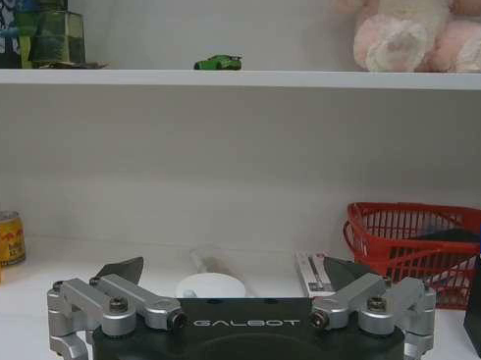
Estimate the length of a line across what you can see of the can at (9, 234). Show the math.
Actual size ~ 9.6 cm
Endpoints: (6, 211), (14, 263)
Apparent size = sqrt((14 - 6)**2 + (263 - 211)**2) = 53 px
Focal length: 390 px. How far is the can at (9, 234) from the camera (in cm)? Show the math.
Depth = focal length * actual size / apparent size = 390 * 9.6 / 53 = 70.6 cm
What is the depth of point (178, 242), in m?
0.789
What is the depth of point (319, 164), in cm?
71.2
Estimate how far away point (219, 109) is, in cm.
71.2
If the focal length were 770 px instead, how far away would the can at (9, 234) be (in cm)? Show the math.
Depth = focal length * actual size / apparent size = 770 * 9.6 / 53 = 139.5 cm
